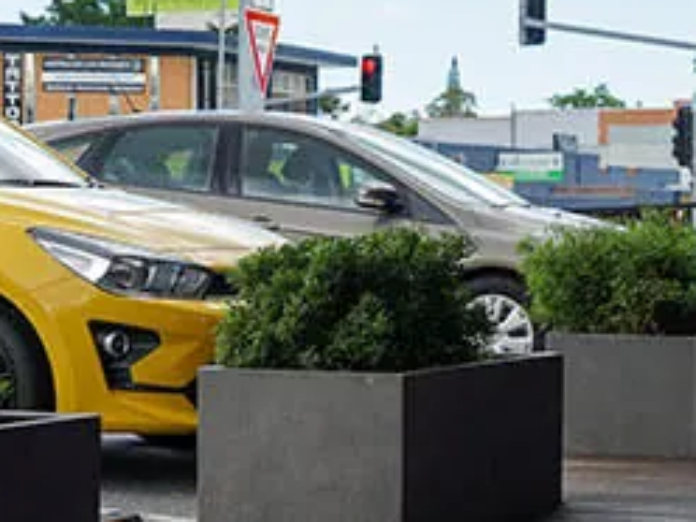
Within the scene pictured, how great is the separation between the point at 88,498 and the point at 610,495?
3.57 meters

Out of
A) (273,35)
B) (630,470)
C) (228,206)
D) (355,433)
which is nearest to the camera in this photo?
(355,433)

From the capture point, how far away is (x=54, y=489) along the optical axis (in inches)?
227

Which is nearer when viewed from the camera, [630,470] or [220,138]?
[630,470]

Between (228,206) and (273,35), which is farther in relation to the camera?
(273,35)

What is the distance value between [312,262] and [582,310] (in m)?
2.97

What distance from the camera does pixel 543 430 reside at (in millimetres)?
8599

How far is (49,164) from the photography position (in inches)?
432

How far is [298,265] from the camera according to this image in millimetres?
8034

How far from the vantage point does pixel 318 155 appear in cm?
1377

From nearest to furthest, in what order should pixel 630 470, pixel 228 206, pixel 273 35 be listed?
pixel 630 470
pixel 228 206
pixel 273 35

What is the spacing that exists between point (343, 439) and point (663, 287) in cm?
332

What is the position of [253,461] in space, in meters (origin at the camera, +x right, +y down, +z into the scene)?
(-0.30, 0.64, 7.72)

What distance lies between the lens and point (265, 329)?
7890mm

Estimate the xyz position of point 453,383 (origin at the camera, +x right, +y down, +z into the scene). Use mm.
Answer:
(344, 399, 7911)

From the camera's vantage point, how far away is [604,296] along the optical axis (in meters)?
10.7

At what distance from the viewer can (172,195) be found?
45.4 ft

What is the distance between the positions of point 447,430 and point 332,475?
18.1 inches

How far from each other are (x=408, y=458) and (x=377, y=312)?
570mm

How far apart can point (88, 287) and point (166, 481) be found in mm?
1006

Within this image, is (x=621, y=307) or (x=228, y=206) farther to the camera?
(x=228, y=206)

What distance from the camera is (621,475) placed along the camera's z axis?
978 cm

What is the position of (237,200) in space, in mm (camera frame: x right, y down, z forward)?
(-629, -342, 13739)
